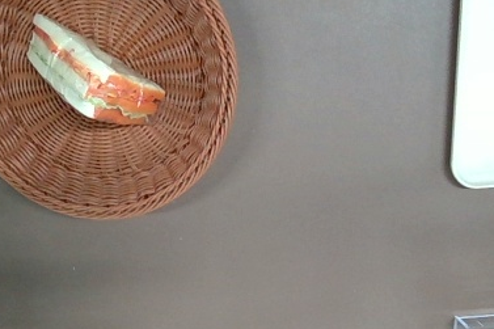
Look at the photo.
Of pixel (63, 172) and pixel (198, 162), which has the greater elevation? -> Pixel (198, 162).
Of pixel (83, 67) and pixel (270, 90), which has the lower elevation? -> Pixel (270, 90).
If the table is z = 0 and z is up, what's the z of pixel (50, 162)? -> About 1.9 cm.
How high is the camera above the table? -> About 60.2 cm.
